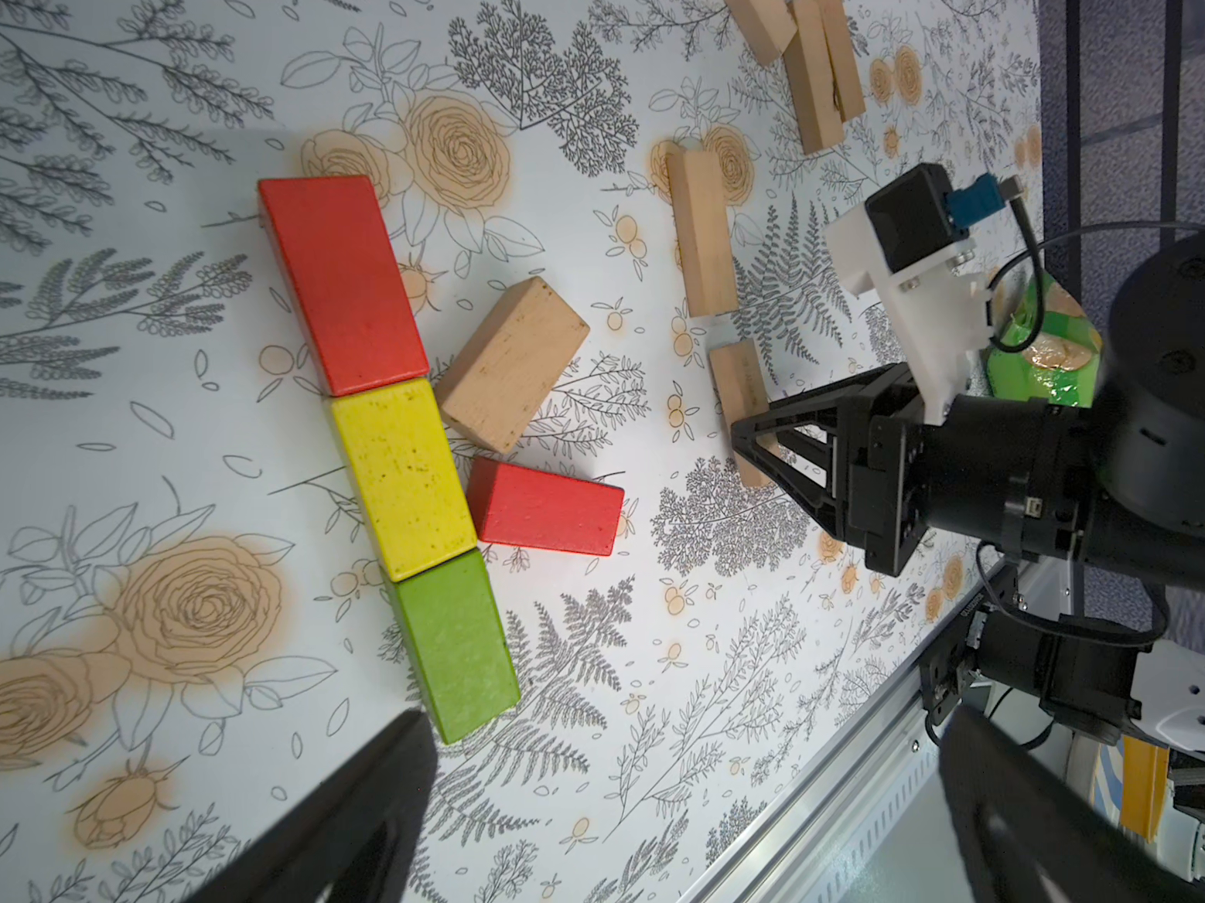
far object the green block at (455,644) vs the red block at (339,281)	the green block
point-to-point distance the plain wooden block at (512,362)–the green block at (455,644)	97 millimeters
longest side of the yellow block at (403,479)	58 millimeters
